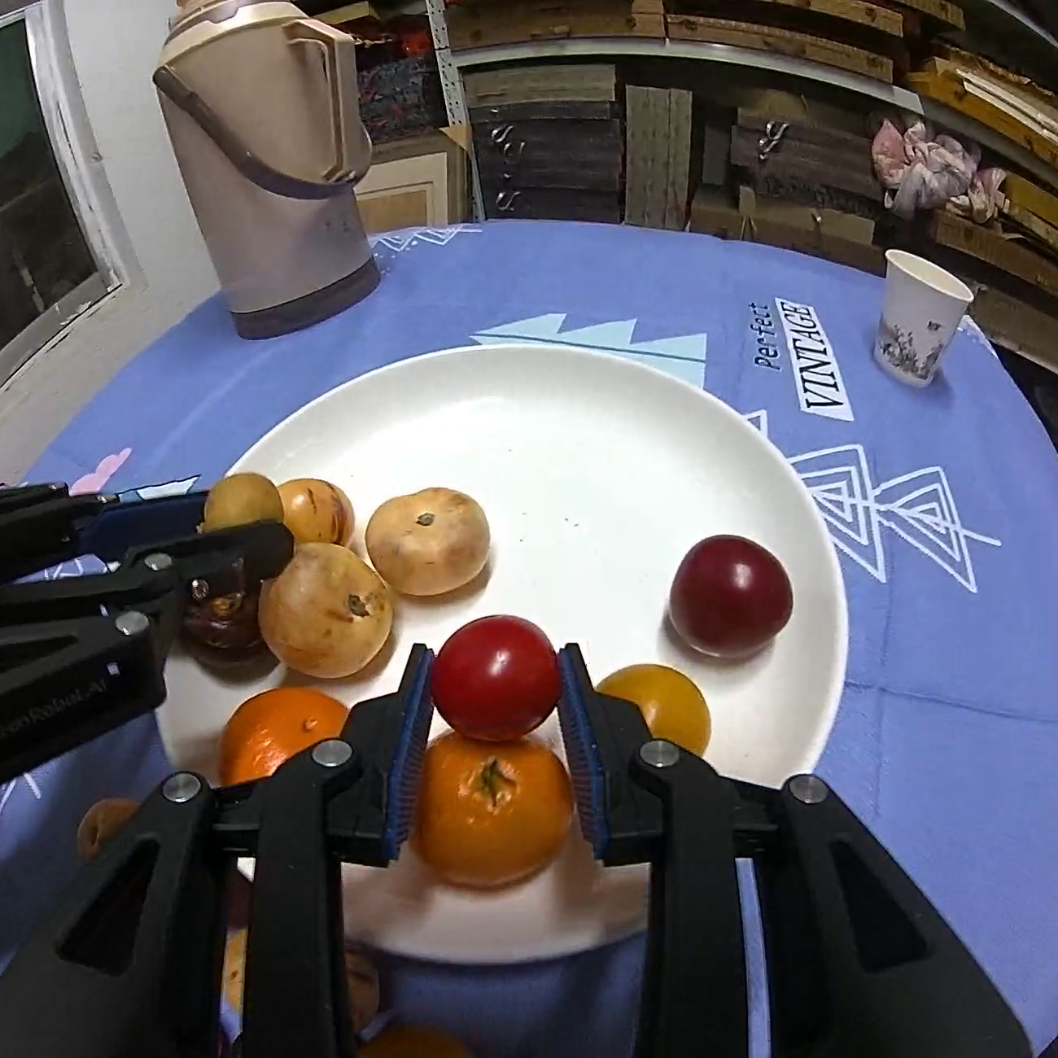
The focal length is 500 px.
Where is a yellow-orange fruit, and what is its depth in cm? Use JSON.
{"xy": [663, 704], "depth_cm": 11.8}
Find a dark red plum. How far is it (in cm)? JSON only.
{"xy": [732, 593], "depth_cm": 13.7}
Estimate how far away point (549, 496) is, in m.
0.218
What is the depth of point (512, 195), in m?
1.131
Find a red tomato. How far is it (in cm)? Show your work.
Location: (496, 677)
Edge pixels: (431, 678), (561, 678)
Apparent size = 561 - 431 = 130 px
Physical size ~ 2.9 cm
Depth = focal length * physical size / apparent size = 500 * 2.9 / 130 = 11.2 cm
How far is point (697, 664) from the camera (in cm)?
15.9
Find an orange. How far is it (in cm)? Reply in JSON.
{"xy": [491, 805], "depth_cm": 10.5}
